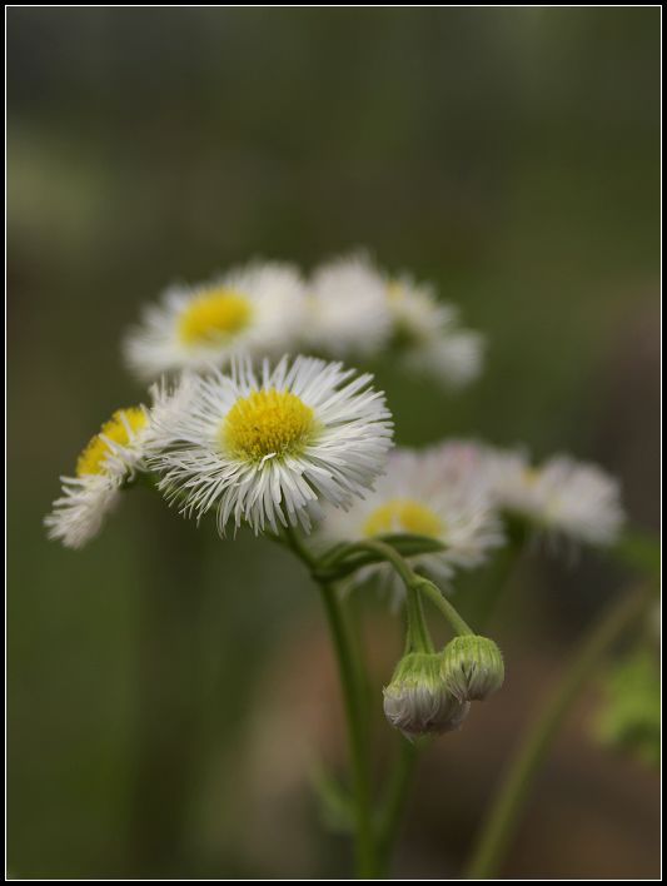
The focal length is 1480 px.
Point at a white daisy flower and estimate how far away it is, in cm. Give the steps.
Location: (272, 442)
Opposite edges: (152, 459), (389, 424)
Size in pixels = √((389 − 152)² + (459 − 424)²) = 240 px
Physical size ≈ 1.9 cm
Distance = focal length × physical size ÷ size in pixels = 1480 × 1.9 ÷ 240 = 11.7 cm
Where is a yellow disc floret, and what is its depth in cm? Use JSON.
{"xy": [267, 426], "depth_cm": 11.8}
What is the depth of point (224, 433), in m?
0.118
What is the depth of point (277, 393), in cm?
12.1
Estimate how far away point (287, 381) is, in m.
0.122
